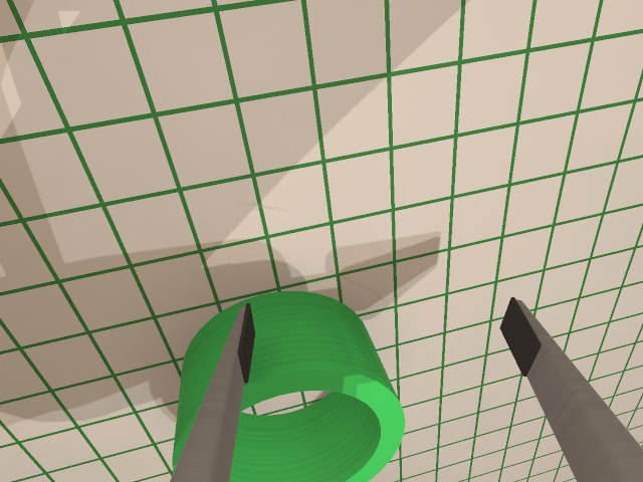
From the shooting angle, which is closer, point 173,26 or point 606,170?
point 173,26

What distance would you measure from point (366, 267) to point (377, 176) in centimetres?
4.6

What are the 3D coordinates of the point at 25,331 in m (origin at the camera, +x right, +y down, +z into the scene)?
(-0.124, 0.038, 0.168)

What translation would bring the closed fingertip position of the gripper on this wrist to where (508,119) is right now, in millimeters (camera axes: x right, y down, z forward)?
(56, -79, 13)

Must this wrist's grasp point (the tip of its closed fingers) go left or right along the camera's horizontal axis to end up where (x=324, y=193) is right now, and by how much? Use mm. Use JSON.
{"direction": "left", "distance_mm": 21}

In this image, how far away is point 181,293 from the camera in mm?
175

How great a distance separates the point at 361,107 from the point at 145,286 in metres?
0.12

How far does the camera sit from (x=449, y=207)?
0.599ft

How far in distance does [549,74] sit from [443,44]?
1.94 inches

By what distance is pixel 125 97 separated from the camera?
0.13 m

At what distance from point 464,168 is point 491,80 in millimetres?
36

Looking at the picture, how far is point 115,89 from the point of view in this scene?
13.1 centimetres

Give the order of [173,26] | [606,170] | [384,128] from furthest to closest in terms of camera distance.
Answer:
1. [606,170]
2. [384,128]
3. [173,26]

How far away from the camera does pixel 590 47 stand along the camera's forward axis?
0.520 ft

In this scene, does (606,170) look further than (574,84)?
Yes

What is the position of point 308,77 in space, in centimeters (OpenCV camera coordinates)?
(-0.4, -5.8, 14.2)

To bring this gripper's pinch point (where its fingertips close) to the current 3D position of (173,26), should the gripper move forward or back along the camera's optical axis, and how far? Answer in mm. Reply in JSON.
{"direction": "back", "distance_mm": 28}

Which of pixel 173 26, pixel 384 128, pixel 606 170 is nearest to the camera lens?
pixel 173 26

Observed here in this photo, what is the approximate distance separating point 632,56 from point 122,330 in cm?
24.5

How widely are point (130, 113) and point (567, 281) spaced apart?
23.1cm

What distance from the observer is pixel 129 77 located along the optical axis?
130 millimetres

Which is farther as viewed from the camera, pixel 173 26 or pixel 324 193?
pixel 324 193

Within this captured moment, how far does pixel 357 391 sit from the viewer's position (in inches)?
6.22

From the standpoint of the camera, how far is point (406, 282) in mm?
200

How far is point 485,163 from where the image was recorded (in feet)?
0.57

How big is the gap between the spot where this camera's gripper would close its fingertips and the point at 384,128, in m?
0.07

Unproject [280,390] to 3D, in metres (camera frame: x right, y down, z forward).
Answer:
(-0.015, 0.055, 0.148)
